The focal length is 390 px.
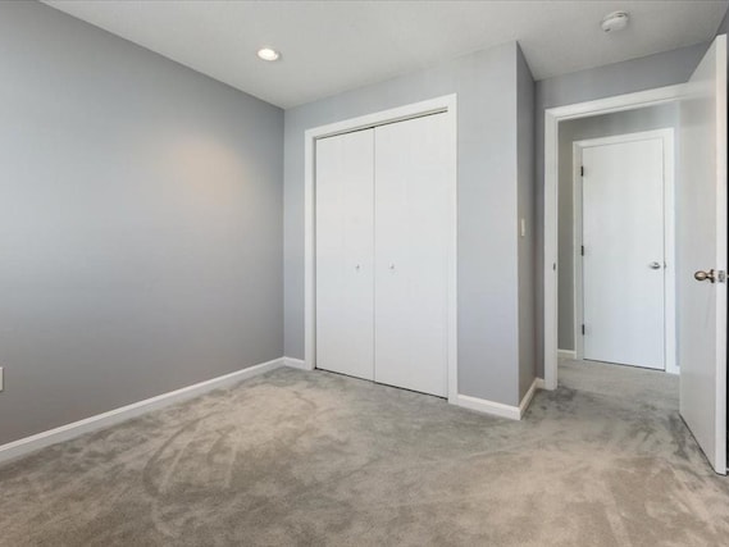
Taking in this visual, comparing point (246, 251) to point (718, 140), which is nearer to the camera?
point (718, 140)

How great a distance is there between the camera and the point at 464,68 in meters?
2.56

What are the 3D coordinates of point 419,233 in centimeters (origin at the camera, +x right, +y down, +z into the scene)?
(39, -28, 283)

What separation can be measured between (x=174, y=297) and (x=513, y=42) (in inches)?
105

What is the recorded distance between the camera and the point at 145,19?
2142 millimetres

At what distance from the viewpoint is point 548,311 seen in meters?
2.92

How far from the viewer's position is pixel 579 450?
6.54ft

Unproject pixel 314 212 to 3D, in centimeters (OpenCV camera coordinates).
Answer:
(-43, -52, 336)

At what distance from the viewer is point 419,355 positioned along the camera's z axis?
2.86m

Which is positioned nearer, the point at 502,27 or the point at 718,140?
the point at 718,140

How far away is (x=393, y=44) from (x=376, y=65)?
296 millimetres

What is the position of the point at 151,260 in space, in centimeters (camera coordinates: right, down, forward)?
(-135, -8, 248)

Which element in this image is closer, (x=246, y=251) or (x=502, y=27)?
(x=502, y=27)

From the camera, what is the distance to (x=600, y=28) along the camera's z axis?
7.39 feet

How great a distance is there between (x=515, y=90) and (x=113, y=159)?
2.41 metres

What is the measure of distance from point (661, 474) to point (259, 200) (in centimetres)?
303

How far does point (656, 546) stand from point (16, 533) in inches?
86.9

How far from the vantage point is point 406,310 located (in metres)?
2.92

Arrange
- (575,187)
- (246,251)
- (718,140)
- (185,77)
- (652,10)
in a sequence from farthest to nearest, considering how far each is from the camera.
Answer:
(575,187) → (246,251) → (185,77) → (652,10) → (718,140)

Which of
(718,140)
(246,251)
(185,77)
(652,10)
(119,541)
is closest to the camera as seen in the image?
(119,541)

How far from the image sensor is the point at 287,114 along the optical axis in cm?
345

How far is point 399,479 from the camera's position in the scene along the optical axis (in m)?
1.73

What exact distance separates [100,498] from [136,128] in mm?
1997
